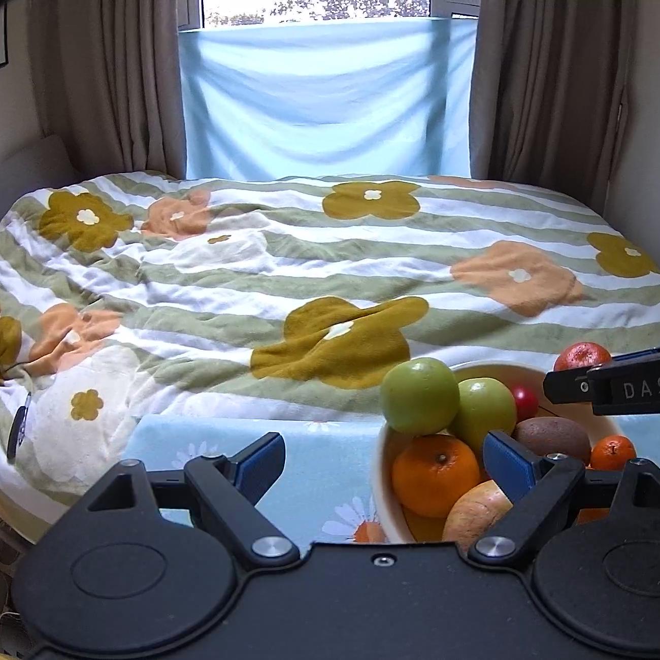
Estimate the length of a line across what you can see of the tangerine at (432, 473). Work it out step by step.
Real size ≈ 5.7 cm
Edges: (402, 505), (463, 442)
Size in pixels = √((463 - 402)² + (505 - 442)²) = 88 px
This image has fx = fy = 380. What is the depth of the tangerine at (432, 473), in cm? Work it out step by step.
Depth = focal length · real size / size in pixels = 380 · 5.7 / 88 = 24.6 cm
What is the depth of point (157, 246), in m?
0.870
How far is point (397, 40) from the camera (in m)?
1.031
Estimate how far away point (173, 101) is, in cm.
103.3
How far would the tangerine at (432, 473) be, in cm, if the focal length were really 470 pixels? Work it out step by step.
Depth = focal length · real size / size in pixels = 470 · 5.7 / 88 = 30.4 cm
